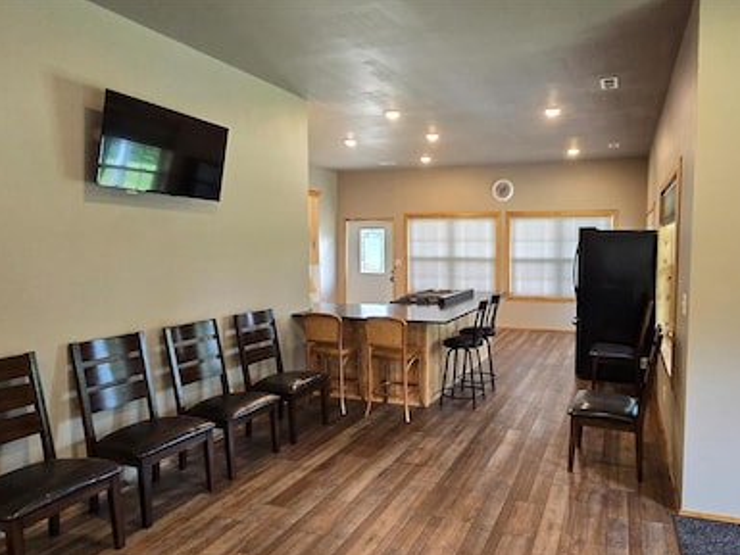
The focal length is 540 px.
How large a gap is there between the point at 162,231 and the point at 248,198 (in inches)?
34.6

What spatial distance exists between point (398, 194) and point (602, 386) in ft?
18.0

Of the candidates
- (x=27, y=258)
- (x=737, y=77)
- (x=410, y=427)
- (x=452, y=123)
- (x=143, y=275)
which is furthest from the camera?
(x=452, y=123)

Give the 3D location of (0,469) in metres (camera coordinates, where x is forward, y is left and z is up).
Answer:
(2.92, 1.74, -0.93)

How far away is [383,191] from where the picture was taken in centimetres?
985

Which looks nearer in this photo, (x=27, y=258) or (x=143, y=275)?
(x=27, y=258)

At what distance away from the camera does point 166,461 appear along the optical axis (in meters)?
3.82

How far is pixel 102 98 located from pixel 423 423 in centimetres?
312

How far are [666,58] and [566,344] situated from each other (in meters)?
4.73

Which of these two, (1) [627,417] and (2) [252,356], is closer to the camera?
(1) [627,417]

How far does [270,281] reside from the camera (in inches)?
187

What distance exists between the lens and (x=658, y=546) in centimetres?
242

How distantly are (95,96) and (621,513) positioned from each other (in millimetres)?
3706

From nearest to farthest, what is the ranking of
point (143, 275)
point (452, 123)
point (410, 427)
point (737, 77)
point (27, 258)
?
point (737, 77), point (27, 258), point (143, 275), point (410, 427), point (452, 123)

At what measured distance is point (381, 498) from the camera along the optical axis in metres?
3.13

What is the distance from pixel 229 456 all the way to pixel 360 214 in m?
7.06

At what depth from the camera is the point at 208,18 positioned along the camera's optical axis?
334 cm

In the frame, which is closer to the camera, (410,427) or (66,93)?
(66,93)

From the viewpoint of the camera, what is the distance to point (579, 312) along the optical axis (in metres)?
5.29

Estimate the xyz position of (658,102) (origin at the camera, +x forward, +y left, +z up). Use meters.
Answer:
(4.65, -2.66, 1.62)

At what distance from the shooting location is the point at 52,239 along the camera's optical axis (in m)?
3.14

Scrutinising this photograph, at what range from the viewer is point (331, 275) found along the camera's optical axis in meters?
10.4

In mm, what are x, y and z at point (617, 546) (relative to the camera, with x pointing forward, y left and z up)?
(2452, -1198, -1302)
